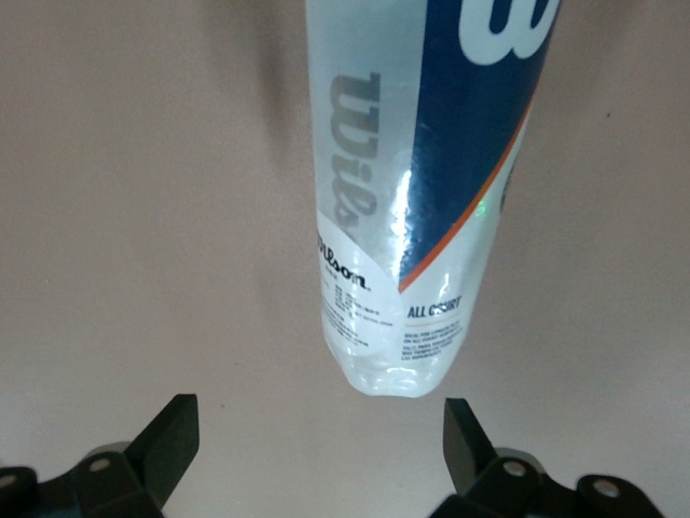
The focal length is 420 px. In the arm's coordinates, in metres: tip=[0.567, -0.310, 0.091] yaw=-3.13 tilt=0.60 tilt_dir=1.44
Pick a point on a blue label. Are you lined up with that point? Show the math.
Blue label: at (480, 70)
Spot straight below the gripper: (333, 343)
Error right in the image: about 0.043 m
Error up in the image: about 0.124 m
Image right, in the arm's axes = (cos(yaw), sin(yaw)) = (cos(-3.13), sin(-3.13)) = (-1.000, -0.012)
Image up, in the arm's axes = (-sin(yaw), cos(yaw)) = (0.012, -1.000)
Move = error right * image right + error up * image up = 0.043 * (-1.000, -0.012) + 0.124 * (0.012, -1.000) = (-0.042, -0.125) m
Goal = tip + move = (0.567, -0.310) + (-0.042, -0.125) = (0.525, -0.435) m
Length of the move = sqrt((-0.042)^2 + (-0.125)^2) = 0.132 m
Lined up (within 0.02 m)? 0.132 >= 0.02, so no
